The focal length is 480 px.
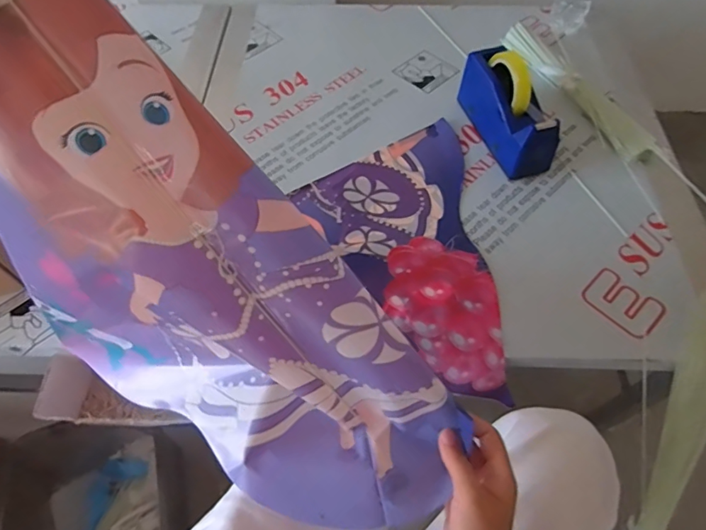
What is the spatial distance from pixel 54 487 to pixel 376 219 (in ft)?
2.469

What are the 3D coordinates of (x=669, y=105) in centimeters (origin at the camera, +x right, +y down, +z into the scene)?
(101.4, -51.2, 153.6)

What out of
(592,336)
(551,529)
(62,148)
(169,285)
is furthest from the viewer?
(592,336)

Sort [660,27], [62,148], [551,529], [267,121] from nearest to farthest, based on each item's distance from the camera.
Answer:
1. [62,148]
2. [551,529]
3. [267,121]
4. [660,27]

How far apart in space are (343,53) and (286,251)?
73.2 centimetres

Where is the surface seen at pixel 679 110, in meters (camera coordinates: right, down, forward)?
(1.048, -0.495, 1.539)

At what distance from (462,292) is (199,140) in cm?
45.4

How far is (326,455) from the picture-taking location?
412 millimetres

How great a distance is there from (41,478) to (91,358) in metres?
0.503

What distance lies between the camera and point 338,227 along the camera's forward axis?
0.702 metres

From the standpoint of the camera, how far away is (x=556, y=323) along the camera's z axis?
617 millimetres

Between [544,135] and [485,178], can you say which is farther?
[485,178]

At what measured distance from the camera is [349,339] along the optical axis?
346 mm

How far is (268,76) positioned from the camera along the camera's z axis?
889 mm

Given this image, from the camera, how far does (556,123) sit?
27.02 inches

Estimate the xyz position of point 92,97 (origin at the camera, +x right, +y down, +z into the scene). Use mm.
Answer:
(-136, -88, 251)

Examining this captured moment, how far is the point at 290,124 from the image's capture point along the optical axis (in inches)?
32.39

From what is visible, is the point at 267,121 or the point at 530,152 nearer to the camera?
the point at 530,152

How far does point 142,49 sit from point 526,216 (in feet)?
1.951

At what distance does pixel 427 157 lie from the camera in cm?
77.7

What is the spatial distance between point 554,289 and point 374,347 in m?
0.392

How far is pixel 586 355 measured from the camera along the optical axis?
1.942ft

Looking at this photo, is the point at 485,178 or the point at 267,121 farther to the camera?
the point at 267,121
